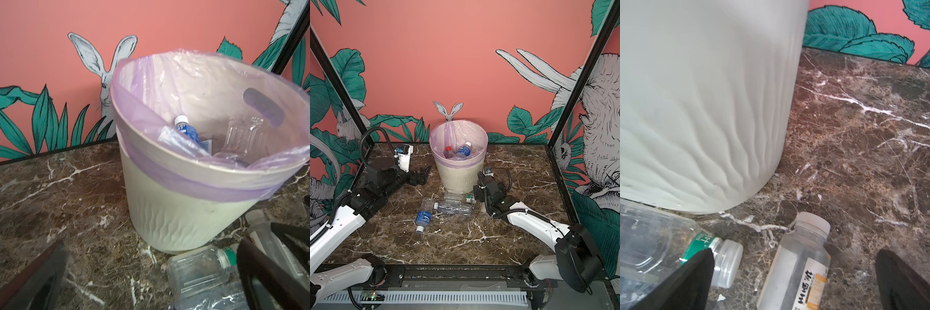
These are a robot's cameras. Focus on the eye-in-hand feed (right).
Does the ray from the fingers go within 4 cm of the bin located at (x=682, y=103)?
no

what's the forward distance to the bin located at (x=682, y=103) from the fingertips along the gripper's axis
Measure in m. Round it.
~0.01 m

